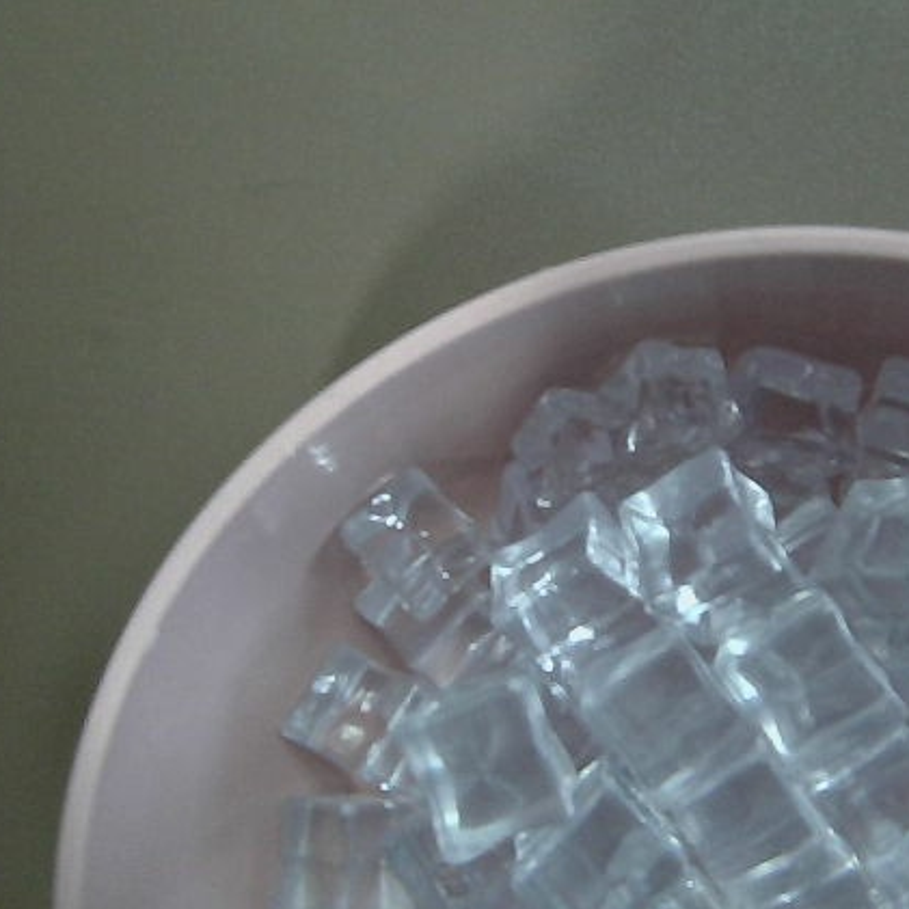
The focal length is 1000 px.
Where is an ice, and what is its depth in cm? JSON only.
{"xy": [486, 761], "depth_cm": 17.0}
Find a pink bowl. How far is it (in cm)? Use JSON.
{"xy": [184, 771], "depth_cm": 16.2}
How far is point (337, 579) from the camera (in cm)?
18.1
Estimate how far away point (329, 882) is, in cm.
18.6
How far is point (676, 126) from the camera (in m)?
0.218
